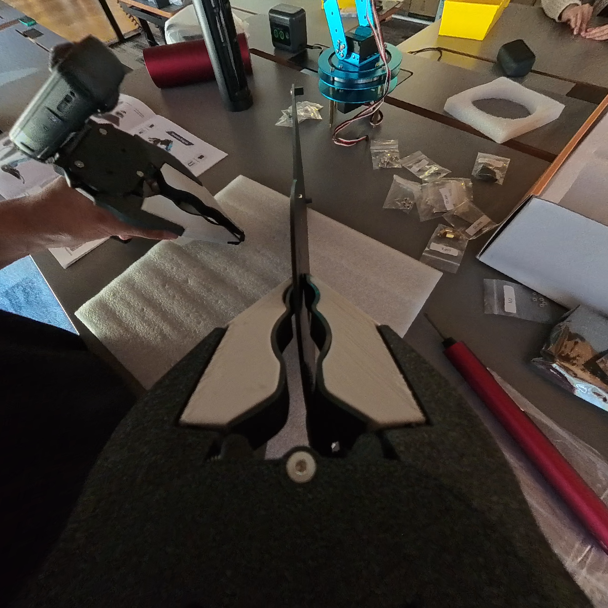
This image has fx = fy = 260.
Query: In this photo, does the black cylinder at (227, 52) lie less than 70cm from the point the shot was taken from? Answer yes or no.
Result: yes
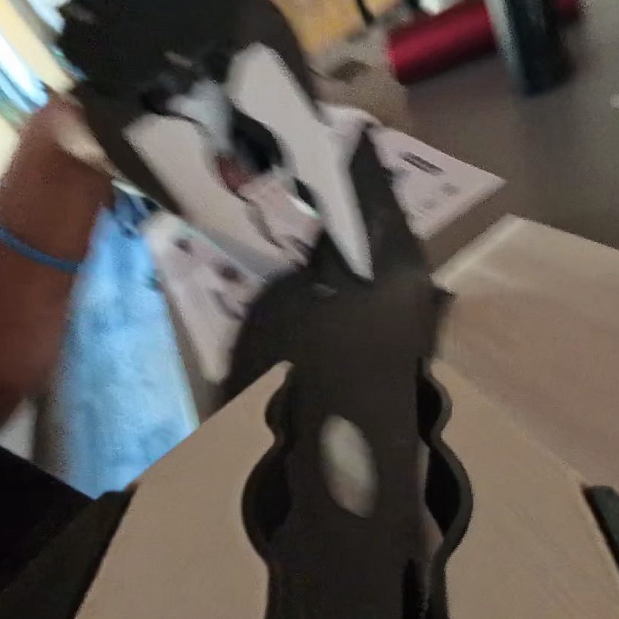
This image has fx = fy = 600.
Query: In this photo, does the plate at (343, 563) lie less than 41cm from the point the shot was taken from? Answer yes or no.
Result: yes
